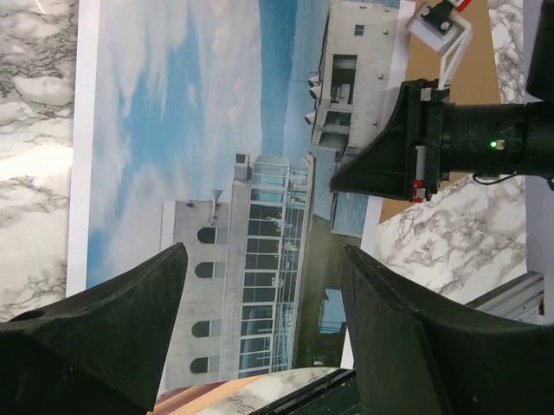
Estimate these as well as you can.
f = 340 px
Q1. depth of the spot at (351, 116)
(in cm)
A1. 32.6 cm.

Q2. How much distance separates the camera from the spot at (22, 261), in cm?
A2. 27.6 cm.

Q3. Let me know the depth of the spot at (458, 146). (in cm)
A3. 26.6 cm.

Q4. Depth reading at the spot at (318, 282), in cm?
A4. 38.1 cm.

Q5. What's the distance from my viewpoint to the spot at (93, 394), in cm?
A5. 7.5 cm.

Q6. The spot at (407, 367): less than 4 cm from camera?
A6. No.

